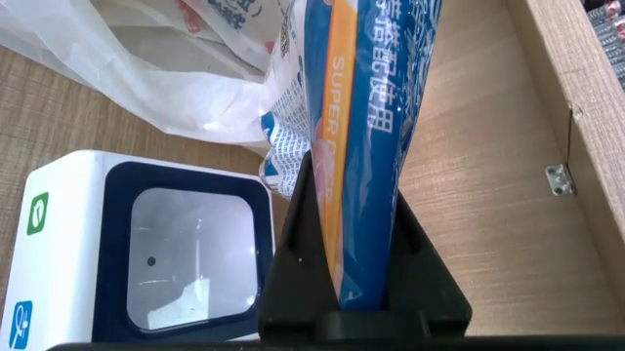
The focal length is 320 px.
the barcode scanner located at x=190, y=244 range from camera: 15 cm
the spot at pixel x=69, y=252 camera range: 12 cm
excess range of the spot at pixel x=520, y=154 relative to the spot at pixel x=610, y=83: 11 cm
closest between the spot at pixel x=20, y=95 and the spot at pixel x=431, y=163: the spot at pixel x=20, y=95
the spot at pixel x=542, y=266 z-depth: 27 cm
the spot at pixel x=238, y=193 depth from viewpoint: 18 cm
